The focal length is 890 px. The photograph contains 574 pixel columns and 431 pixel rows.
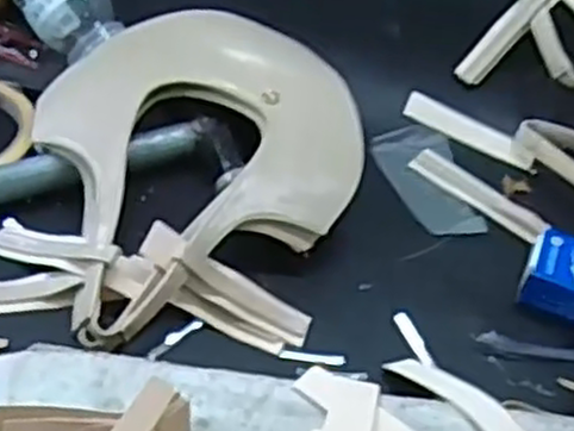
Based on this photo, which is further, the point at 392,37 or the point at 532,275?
the point at 392,37

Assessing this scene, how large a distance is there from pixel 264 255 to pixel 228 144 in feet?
0.222

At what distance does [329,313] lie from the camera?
1.494ft

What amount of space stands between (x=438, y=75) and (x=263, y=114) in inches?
5.51

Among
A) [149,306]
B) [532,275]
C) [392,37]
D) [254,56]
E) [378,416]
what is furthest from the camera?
[392,37]

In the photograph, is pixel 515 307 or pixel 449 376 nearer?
pixel 449 376

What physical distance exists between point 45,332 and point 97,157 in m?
0.094

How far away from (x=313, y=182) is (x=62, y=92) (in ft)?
0.483

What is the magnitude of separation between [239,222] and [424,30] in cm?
20.7

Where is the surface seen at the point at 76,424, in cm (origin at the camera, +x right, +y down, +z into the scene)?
(-8.2, 8.1, 34.2)

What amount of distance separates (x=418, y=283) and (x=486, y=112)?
14.6cm

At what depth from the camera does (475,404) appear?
39.8cm

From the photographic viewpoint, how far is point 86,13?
53.7 centimetres

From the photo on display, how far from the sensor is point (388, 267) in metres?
0.485

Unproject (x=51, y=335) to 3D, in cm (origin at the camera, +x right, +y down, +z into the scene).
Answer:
(-11.2, 5.7, 42.0)

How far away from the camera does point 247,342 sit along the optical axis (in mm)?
433

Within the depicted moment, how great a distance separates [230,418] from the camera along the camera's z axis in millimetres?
369

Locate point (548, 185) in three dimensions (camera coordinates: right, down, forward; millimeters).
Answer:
(155, -18, 538)

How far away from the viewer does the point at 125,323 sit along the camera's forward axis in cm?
40.6

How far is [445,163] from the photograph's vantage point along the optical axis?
0.546m

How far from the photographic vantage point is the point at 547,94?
574 mm

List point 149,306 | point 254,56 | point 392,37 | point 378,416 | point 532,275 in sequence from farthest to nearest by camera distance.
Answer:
point 392,37 → point 254,56 → point 532,275 → point 149,306 → point 378,416

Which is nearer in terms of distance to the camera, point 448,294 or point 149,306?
point 149,306
